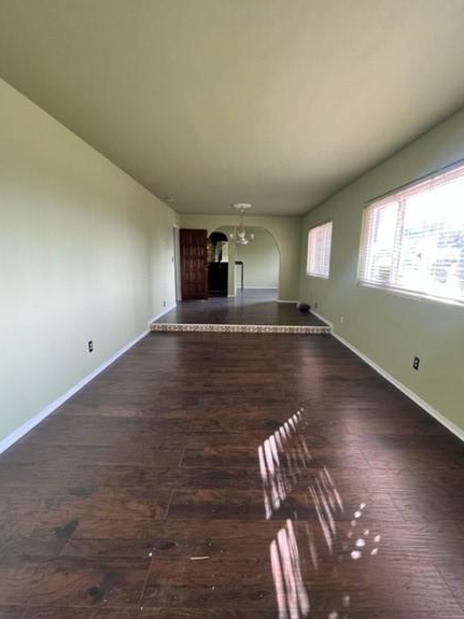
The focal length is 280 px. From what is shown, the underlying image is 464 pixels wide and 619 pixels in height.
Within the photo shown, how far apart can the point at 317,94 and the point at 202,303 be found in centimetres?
599

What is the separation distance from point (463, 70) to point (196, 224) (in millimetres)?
6471

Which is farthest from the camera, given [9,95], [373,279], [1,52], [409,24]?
[373,279]

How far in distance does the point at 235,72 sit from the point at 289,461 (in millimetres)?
2534

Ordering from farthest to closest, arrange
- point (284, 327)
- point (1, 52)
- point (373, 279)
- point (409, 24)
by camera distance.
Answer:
point (284, 327) → point (373, 279) → point (1, 52) → point (409, 24)

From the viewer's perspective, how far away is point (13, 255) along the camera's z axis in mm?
2008

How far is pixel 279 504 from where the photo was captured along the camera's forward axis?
1.52m

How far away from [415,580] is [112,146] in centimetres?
397

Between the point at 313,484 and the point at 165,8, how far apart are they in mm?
2606

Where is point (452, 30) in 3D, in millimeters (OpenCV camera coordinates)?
(1106, -1393, 1404)

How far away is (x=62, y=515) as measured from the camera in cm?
146

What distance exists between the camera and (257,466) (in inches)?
70.9

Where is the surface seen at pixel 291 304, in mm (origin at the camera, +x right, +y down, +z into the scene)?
(1656, -139, 7754)

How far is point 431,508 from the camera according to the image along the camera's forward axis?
1.48 metres

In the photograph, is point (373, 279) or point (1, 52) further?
point (373, 279)

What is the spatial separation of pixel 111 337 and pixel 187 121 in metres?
2.55

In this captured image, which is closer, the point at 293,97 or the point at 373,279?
the point at 293,97

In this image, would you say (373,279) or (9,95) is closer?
(9,95)

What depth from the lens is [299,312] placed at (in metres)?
6.54

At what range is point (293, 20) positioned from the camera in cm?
139

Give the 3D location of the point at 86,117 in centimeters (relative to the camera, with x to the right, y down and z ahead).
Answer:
(-121, -159, 239)

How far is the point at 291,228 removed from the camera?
7.71 m

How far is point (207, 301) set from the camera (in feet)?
25.8
